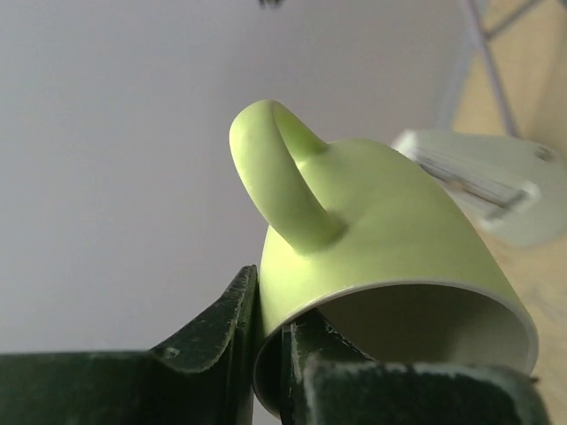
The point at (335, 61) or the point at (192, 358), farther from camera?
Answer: the point at (335, 61)
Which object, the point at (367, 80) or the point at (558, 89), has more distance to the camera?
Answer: the point at (367, 80)
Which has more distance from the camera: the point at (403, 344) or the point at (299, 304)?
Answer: the point at (403, 344)
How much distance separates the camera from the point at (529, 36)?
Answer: approx. 53.8 centimeters
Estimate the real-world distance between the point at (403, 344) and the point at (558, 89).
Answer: approx. 48.6 centimeters
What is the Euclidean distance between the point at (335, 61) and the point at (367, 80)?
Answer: approx. 6.4 centimeters
